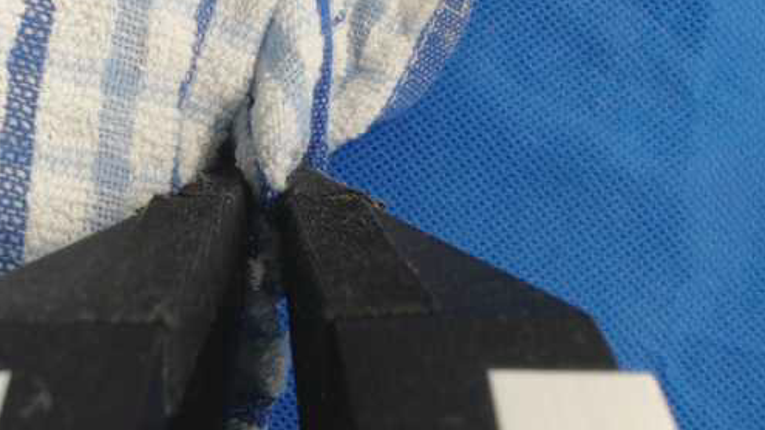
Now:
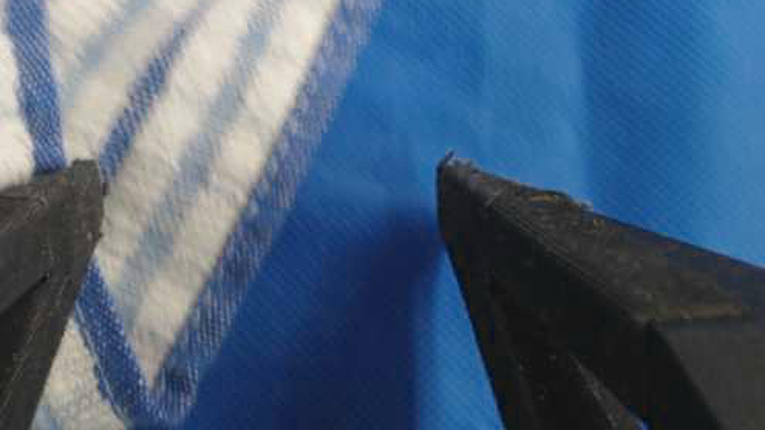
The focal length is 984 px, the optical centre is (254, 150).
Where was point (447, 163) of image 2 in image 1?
moved
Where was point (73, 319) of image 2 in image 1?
moved
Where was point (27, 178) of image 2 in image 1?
moved
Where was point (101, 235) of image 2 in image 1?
moved
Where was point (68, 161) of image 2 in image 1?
moved
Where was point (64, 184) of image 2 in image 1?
on the gripper
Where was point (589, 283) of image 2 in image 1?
on the gripper
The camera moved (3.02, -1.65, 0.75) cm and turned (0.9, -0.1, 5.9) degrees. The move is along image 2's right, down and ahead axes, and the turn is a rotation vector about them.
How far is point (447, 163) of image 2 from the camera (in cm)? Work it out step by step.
In image 1: it moved, so can't triangulate
Depth ≈ 16.1 cm
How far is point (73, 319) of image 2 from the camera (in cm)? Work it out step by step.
In image 1: it moved, so can't triangulate
Depth ≈ 16.0 cm
